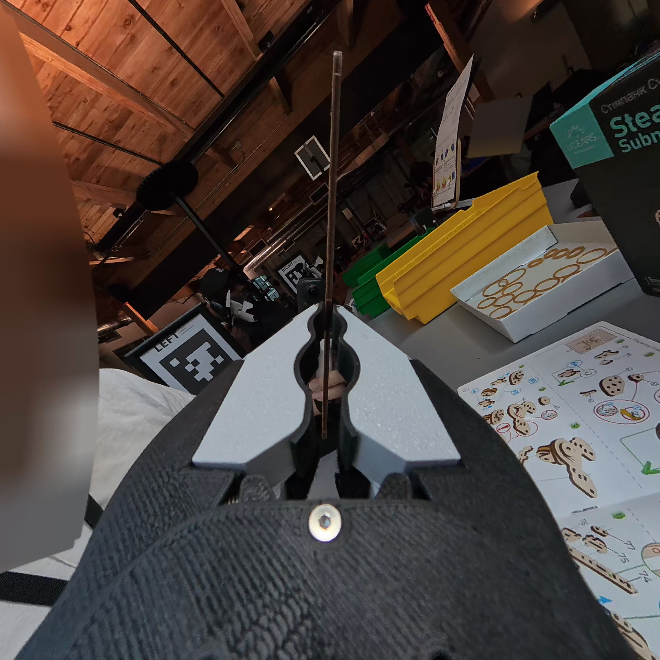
[request] Pixel (127, 55) — depth?
[reply] 2.47 m
[request] Pixel (114, 175) — depth?
[reply] 3.53 m
[request] Pixel (608, 105) — depth?
[reply] 0.17 m
[request] Pixel (182, 133) — depth?
[reply] 3.30 m
[request] Pixel (255, 166) — depth?
[reply] 4.80 m
[request] Pixel (362, 485) — depth?
[reply] 0.27 m
[request] Can you tell how far pixel (639, 343) is from the camera?
[reply] 0.20 m
[request] Estimate the true distance between pixel (114, 175) and pixel (182, 133).
[reply] 1.08 m
